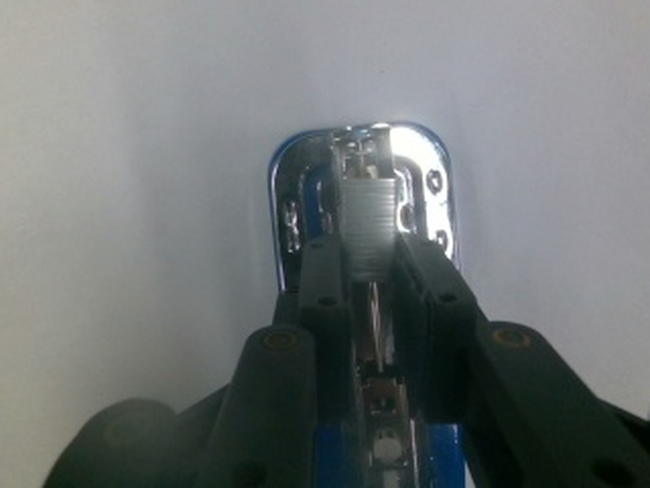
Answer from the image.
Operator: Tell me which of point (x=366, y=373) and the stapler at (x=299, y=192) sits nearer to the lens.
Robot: point (x=366, y=373)
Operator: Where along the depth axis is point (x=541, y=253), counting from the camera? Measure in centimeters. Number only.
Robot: 14.2
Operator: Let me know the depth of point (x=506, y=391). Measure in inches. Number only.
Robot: 2.3
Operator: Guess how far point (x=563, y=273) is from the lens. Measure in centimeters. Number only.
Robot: 14.2
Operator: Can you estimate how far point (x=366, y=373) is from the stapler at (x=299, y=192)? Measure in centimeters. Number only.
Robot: 5.6
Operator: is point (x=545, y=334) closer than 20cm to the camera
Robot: yep
